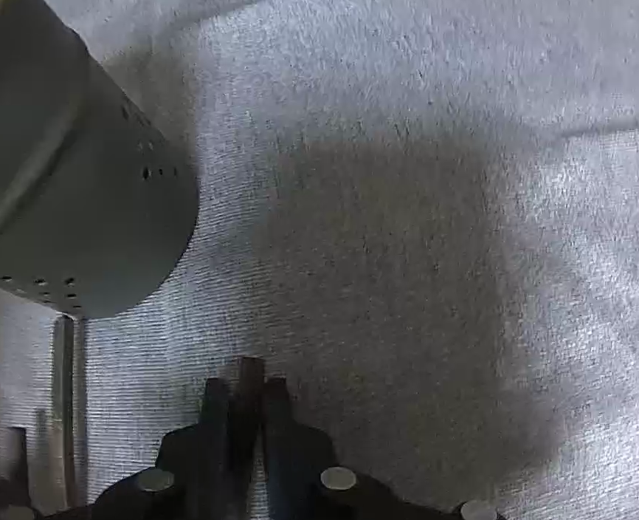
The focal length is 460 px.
- 3D distance between the spot at column 296, row 501 and the spot at column 440, row 138: 4.6 inches
- camera depth of the spot at column 140, row 224: 4.7 inches
- 3D distance between the spot at column 198, row 273 and the spot at column 140, row 224: 1.1 inches
- the spot at column 198, row 273 depth estimate: 5.6 inches
